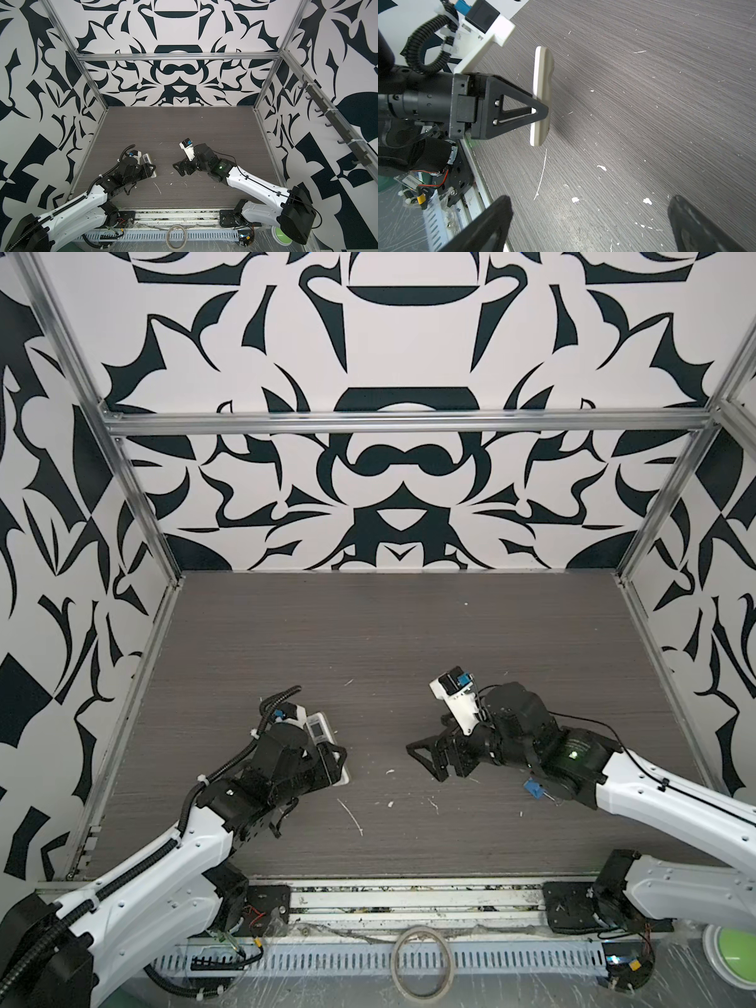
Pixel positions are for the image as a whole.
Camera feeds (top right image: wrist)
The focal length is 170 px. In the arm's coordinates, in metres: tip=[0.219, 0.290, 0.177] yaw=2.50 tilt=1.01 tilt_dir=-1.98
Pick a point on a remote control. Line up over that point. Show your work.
Remote control: pixel (542, 77)
Spot straight below the gripper: (631, 204)
Gap right in the image ≈ -0.086 m
Gap up in the image ≈ 0.140 m
Image right, in the arm's axes = (cos(yaw), sin(yaw)) = (cos(2.50), sin(2.50)) = (-0.801, 0.598)
Image up, in the arm's axes = (-sin(yaw), cos(yaw)) = (-0.598, -0.801)
Move = gap right · image right + gap up · image up = -0.086 · (-0.801, 0.598) + 0.140 · (-0.598, -0.801) = (-0.015, -0.164) m
Goal = tip + move = (0.219, 0.290) + (-0.015, -0.164) = (0.204, 0.126) m
Length of the move = √((-0.015)² + (-0.164)²) = 0.165 m
Already lined up (within 0.02 m)? 0.165 ≥ 0.02, so no
